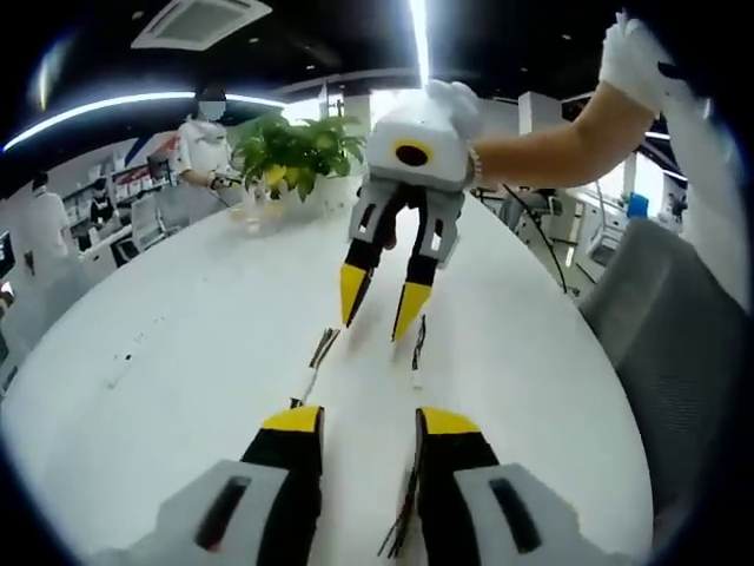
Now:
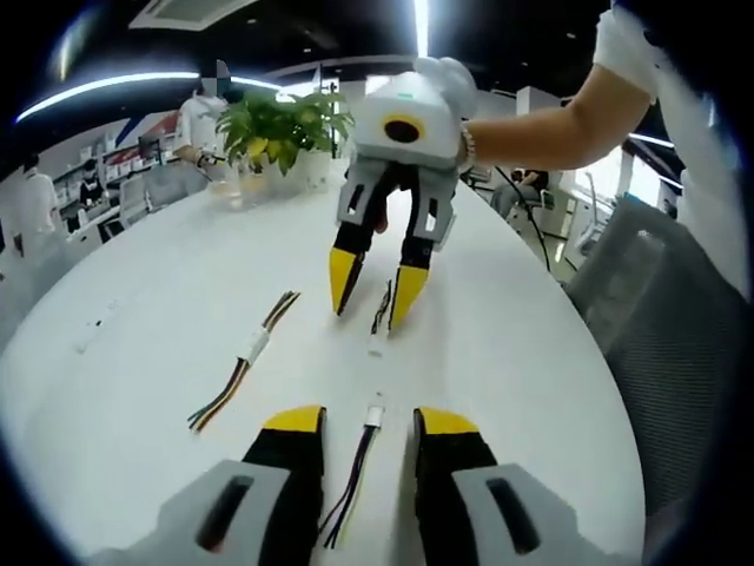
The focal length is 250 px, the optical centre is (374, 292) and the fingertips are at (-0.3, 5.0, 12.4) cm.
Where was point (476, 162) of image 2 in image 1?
[482, 182]
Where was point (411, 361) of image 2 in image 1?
[420, 374]
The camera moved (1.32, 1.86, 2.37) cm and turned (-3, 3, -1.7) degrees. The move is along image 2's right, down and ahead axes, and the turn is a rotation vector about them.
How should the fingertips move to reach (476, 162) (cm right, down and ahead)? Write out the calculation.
In image 1: (482, 182)
Lens distortion: too large to triangulate
Depth by eye ~ 22.6 cm
Right of the camera ~ 11.0 cm
Down from the camera ~ -14.1 cm
From the fingertips = (right, down, depth) - fingertips = (11.0, -14.1, 22.6) - (-0.3, 5.0, 12.4) = (11.3, -19.1, 10.2) cm
Between the fingers? no
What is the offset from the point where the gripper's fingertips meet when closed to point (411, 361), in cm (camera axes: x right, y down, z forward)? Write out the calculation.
In image 1: (420, 374)
Lens distortion: too large to triangulate
Depth by eye ~ 17.6 cm
Right of the camera ~ 2.7 cm
Down from the camera ~ 5.0 cm
From the fingertips = (right, down, depth) - fingertips = (2.7, 5.0, 17.6) - (-0.3, 5.0, 12.4) = (3.0, 0.0, 5.2) cm
Between the fingers? no
